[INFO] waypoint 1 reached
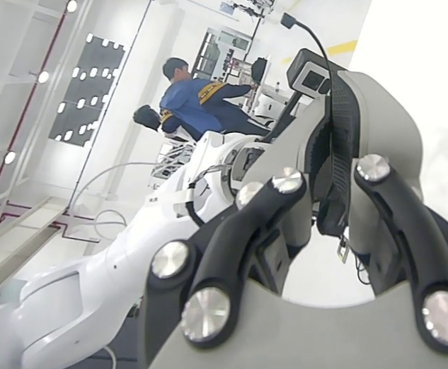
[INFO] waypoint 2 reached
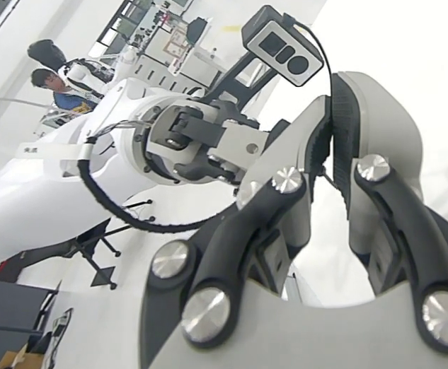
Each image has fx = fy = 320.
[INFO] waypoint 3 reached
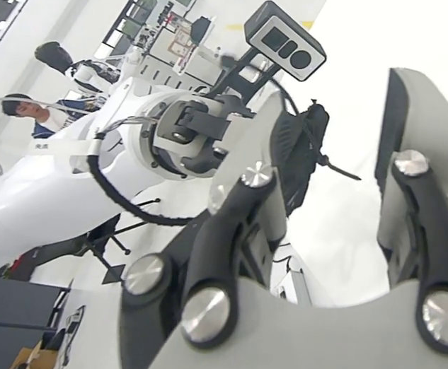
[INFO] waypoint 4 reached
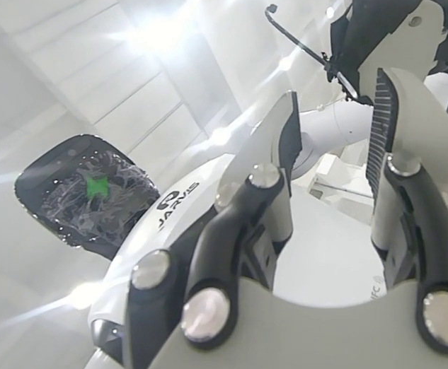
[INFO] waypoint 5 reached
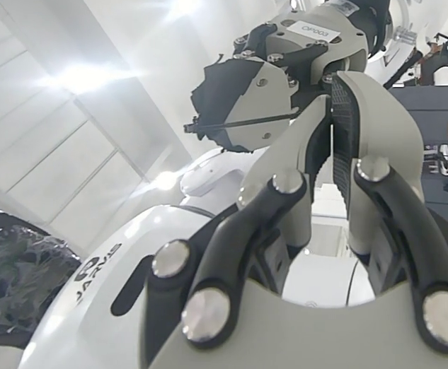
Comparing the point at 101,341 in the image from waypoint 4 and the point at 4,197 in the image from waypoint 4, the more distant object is the point at 4,197 in the image from waypoint 4.
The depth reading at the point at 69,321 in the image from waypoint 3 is 15 feet.
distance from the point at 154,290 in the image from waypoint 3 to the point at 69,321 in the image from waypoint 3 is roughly 16 feet
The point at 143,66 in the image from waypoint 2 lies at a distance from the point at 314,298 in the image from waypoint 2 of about 10 feet.
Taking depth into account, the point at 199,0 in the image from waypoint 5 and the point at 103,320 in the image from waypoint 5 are 17 feet apart.
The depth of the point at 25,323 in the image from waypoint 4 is 13 feet.
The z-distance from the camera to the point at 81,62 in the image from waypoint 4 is 12 feet.
